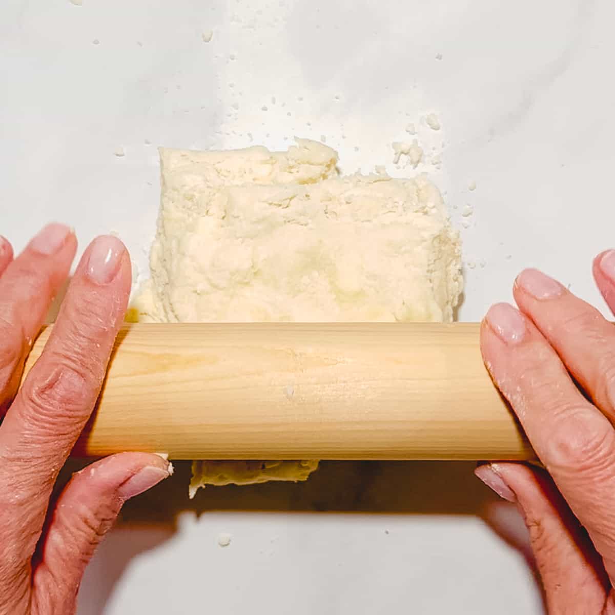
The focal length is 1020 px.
From this vantage point, how far off is the point at (109, 410) (inches)? Tell me briefly.
Answer: The camera is 12.6 inches from the point at (109, 410).
Estimate the real-world distance between the wooden rolling pin @ (299, 393) and the point at (397, 351). I need it in inches. Tell me briefly.
Answer: Straight line: 1.3 inches.
Order the point at (512, 523) and the point at (397, 351) by distance to the camera: which is closest? Tell me briefly.
Answer: Going with the point at (397, 351).
How far is it from the point at (109, 410) over to the dough @ (295, 252) (inches)? Tell me briefly.
Answer: It comes to 3.4 inches.
Depth to the wooden rolling pin @ (299, 393), please. I need it in inches. Tell me briefly.
Answer: Maybe 12.5 inches.
What's the 3D distance the point at (512, 523) to the point at (263, 263) (inches)? Tell me briefly.
Answer: Estimated: 5.3 inches.
Tell me how far into the scene the dough @ (295, 252) sits, measured from the camera. I need it in inches. Tell me briefly.
Answer: The camera is 14.1 inches from the dough @ (295, 252).
I want to know how far the point at (263, 263) is from the camera. I need it in inches. Tell me briefly.
Answer: The point at (263, 263) sits about 14.1 inches away.
